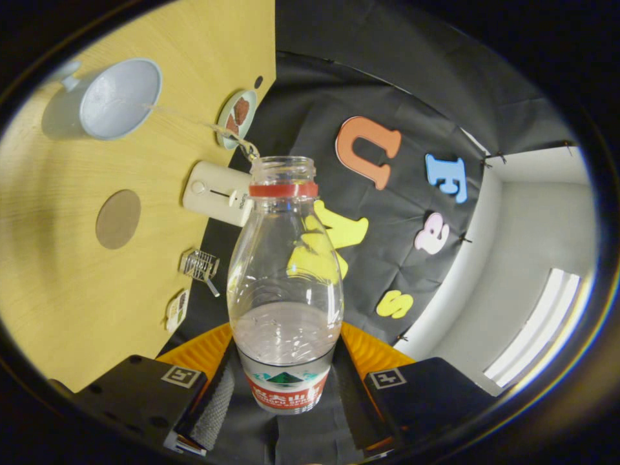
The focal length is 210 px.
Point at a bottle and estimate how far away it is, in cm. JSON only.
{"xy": [285, 294], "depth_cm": 8.7}
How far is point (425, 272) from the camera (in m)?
1.060
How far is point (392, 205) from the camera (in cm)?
88.7
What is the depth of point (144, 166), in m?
0.257
